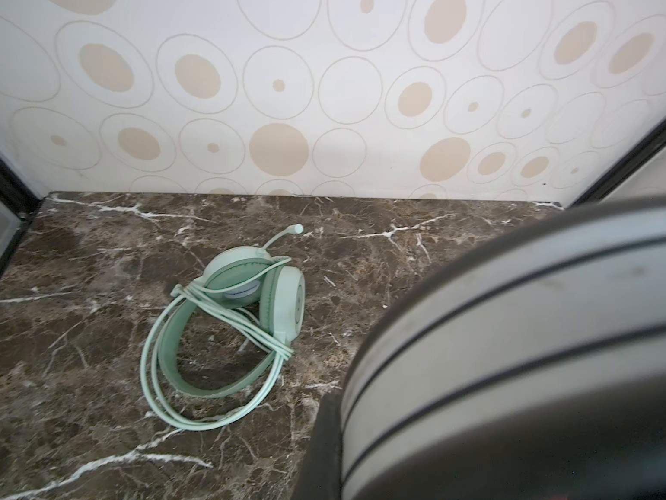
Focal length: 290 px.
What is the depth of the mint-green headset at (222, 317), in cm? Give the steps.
True size ≈ 19.2 cm
Edges: (172, 290), (290, 355)
Size in pixels = sqrt((290 - 172)^2 + (355 - 290)^2) = 135 px
Depth = focal length * true size / size in pixels = 290 * 19.2 / 135 = 41.2 cm
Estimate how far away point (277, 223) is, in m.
0.55
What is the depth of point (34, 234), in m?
0.46
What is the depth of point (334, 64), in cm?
42.6
